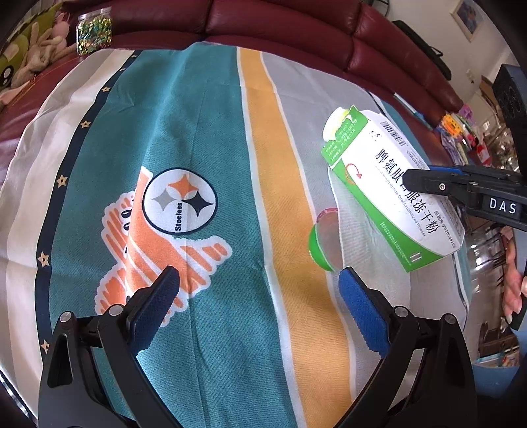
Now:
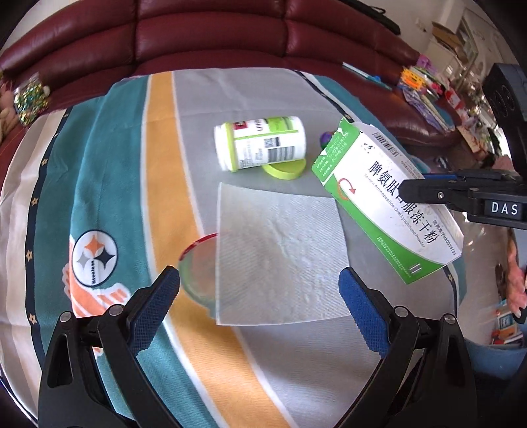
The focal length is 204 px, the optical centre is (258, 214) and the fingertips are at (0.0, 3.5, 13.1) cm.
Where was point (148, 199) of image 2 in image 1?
[256, 157]
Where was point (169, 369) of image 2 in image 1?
[262, 347]
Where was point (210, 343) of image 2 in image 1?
[319, 317]
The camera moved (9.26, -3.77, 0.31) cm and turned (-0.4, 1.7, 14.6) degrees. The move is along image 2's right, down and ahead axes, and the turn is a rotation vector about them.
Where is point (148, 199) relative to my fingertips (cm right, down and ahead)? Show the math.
Match in image 1: (256, 157)
Lens distortion: too large to triangulate
Depth by eye ≈ 18.7 cm
Right of the camera ≈ -11.4 cm
Down from the camera ≈ -1.5 cm
From the fingertips = (right, down, depth) − fingertips = (-11.4, -1.5, 18.7) − (0.0, 3.5, 13.1) = (-11.4, -5.0, 5.6) cm
Between the fingers? no
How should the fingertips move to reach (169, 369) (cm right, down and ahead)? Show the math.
Match in image 1: (262, 347)
Lens distortion: too large to triangulate
Depth by eye ≈ 11.3 cm
Right of the camera ≈ -7.0 cm
Down from the camera ≈ 12.3 cm
From the fingertips = (right, down, depth) − fingertips = (-7.0, 12.3, 11.3) − (0.0, 3.5, 13.1) = (-7.0, 8.8, -1.8) cm
Between the fingers? no
